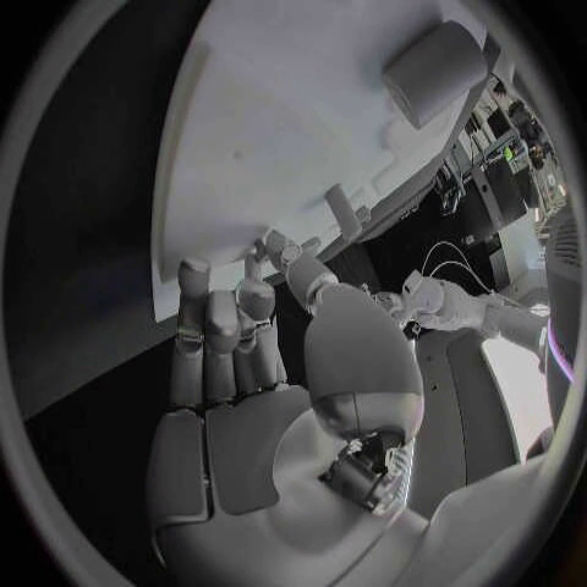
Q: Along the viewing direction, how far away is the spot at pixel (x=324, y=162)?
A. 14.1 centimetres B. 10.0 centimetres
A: B. 10.0 centimetres
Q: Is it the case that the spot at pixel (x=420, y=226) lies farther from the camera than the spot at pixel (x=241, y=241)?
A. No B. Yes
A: B. Yes
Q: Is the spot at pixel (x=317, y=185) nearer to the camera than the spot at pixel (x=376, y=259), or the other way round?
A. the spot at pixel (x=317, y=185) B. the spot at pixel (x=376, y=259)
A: A. the spot at pixel (x=317, y=185)
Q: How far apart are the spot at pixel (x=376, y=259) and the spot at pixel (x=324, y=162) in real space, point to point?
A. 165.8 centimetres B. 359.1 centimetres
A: B. 359.1 centimetres
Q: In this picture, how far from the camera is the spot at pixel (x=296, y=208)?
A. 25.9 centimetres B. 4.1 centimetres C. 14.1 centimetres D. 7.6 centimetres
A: C. 14.1 centimetres
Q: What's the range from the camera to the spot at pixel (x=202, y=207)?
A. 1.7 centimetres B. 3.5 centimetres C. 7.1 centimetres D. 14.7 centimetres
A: C. 7.1 centimetres
